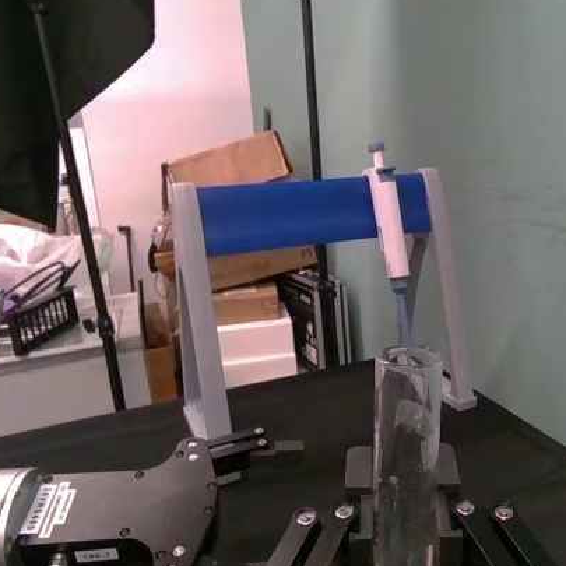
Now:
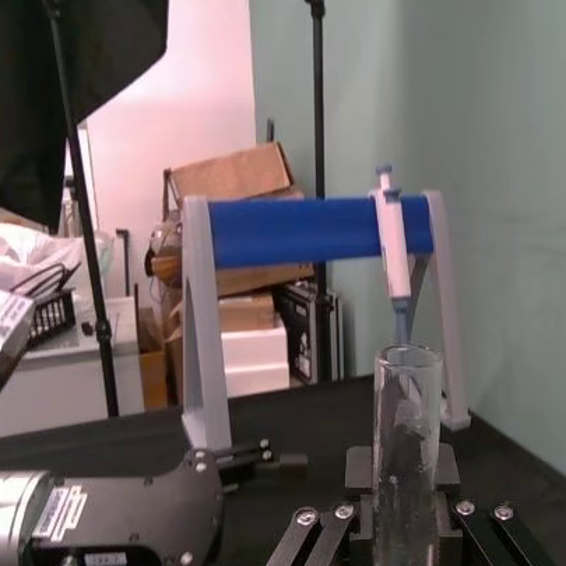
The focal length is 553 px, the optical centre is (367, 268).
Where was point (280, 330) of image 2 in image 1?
[285, 319]
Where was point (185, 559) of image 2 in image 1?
[177, 552]
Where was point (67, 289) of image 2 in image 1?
[69, 287]
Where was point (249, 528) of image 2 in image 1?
[253, 518]
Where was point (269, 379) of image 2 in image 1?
[276, 368]
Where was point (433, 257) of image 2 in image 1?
[432, 235]
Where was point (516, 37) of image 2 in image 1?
[510, 7]
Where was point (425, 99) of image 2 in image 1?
[420, 78]
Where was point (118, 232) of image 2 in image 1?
[119, 229]
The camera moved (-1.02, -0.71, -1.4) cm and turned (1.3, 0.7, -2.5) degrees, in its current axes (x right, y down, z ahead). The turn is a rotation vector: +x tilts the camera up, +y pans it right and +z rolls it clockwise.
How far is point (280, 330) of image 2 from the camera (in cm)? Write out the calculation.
Match in image 1: (285, 319)
Lens distortion: small
Corrected for the turn = (285, 319) rotated by (-1.3, -0.7, 2.5) degrees = (275, 328)
Shift in x = 275 - 280 = -5 px, too small to triangulate
Depth by eye: about 175.4 cm
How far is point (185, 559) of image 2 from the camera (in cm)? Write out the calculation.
Match in image 1: (177, 552)
Lens distortion: small
Corrected for the turn = (177, 552) rotated by (-1.3, -0.7, 2.5) degrees = (154, 560)
Shift in x = 154 - 185 = -31 px
Pixels from centre = 154 - 367 = -213 px
Depth = (focal length * move right - pixels from centre * move ahead) / shift = (553 * (-1.02) - (-213) * (-1.4)) / (-31) = (-564.06 - 298.2) / (-31) = -862.26 / (-31) = 27.8 cm
